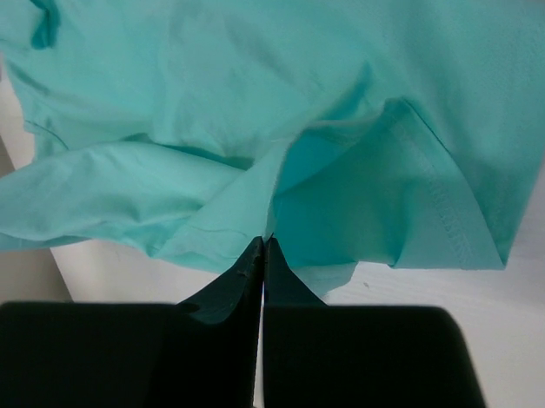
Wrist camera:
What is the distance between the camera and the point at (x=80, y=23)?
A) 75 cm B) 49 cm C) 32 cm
C

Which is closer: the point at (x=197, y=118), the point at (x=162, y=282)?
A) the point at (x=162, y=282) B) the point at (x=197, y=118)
B

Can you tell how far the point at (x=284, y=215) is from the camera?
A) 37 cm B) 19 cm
B

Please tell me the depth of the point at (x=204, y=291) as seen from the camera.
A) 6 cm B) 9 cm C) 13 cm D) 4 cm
B

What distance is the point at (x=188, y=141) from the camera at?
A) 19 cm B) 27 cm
B

